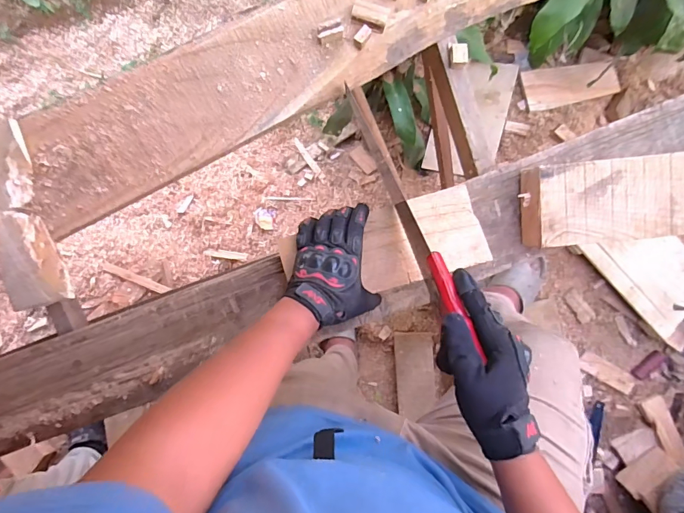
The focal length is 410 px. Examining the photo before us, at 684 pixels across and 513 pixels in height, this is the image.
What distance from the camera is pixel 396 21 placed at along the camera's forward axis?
0.64m

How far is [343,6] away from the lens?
64.1 centimetres

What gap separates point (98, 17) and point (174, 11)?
34.1 centimetres

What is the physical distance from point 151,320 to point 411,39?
0.62 metres

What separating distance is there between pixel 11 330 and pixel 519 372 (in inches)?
60.62

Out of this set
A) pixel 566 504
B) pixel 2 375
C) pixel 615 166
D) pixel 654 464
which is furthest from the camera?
pixel 654 464

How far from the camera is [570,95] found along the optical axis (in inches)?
52.60

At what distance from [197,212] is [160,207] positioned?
6.75 inches

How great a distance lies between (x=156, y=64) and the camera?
0.64m

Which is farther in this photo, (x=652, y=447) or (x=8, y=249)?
(x=652, y=447)

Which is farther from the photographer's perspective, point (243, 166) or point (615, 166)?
point (243, 166)

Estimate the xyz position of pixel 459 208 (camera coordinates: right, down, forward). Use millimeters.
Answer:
(168, -70, 584)

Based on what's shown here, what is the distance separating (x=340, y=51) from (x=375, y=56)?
58 mm

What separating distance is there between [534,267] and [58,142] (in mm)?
1136

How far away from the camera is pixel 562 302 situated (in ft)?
4.19

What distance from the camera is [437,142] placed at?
1.06m

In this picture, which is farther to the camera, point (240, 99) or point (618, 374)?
point (618, 374)

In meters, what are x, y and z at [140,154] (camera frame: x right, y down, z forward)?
(-0.324, -0.165, 0.646)

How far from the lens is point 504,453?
1.298 feet

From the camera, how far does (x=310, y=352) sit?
1.30 metres

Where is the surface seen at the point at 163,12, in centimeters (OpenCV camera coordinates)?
(-85.8, -117.1, 191.0)

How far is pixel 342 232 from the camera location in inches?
21.93

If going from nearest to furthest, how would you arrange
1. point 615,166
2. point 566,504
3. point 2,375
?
point 566,504 < point 615,166 < point 2,375
